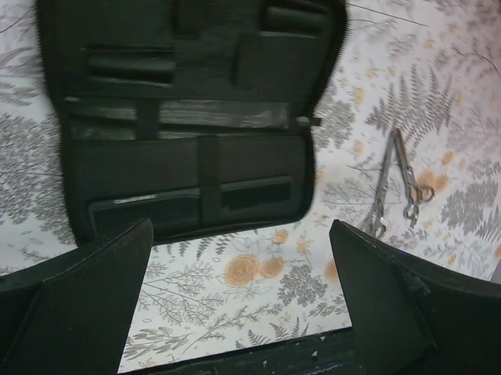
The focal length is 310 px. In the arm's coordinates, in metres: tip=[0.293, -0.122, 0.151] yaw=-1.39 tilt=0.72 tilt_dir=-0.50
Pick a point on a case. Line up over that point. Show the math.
Case: pixel (185, 99)
Going straight down, the gripper lands at: (170, 168)
Error right in the image ≈ 0.014 m
Error up in the image ≈ 0.054 m
Image right, in the arm's axes = (cos(yaw), sin(yaw)) = (cos(-1.39), sin(-1.39)) = (0.180, -0.984)
Image up, in the arm's axes = (-sin(yaw), cos(yaw)) = (0.984, 0.180)
Move = error right × image right + error up × image up = 0.014 × (0.180, -0.984) + 0.054 × (0.984, 0.180) = (0.056, -0.004) m
New position = tip + move = (0.293, -0.122) + (0.056, -0.004) = (0.349, -0.126) m
Distance to move = √(0.056² + (-0.004)²) = 0.056 m
Lined up to begin with (within 0.02 m)? 0.056 ≥ 0.02, so no
